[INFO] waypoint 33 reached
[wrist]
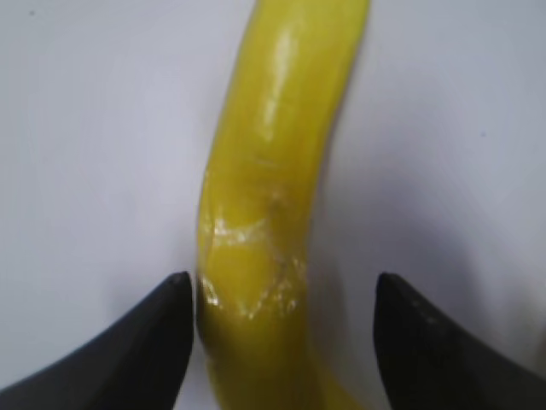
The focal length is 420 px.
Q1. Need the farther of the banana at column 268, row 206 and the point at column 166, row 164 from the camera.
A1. the point at column 166, row 164

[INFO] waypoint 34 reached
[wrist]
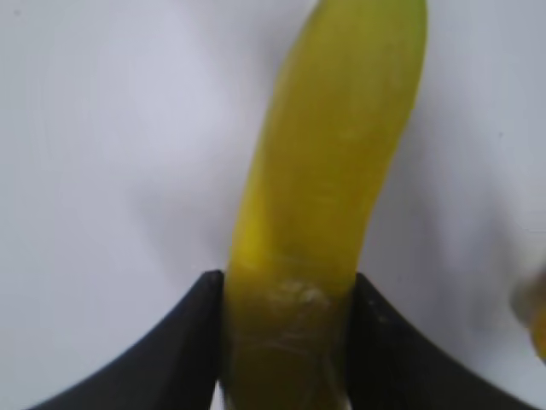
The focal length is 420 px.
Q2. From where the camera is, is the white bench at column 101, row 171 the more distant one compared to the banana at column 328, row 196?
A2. yes

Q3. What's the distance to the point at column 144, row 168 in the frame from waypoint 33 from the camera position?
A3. 143 mm

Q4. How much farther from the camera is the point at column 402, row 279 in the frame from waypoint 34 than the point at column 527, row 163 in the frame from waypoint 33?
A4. 61 mm

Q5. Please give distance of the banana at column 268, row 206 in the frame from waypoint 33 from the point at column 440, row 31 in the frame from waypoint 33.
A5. 80 mm

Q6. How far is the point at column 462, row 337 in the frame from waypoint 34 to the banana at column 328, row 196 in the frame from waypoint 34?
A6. 146 mm

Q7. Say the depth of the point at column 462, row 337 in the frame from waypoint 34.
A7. 207 mm

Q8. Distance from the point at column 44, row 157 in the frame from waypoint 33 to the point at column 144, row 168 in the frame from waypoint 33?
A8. 34 mm

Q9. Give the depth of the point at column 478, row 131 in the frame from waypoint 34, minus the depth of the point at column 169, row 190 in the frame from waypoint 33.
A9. 35 mm

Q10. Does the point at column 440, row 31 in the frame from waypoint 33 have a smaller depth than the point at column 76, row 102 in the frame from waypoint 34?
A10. yes

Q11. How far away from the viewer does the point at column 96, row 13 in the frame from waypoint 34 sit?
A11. 162 mm

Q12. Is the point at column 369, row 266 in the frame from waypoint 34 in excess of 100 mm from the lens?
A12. yes

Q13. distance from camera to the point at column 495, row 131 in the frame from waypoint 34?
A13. 178 mm

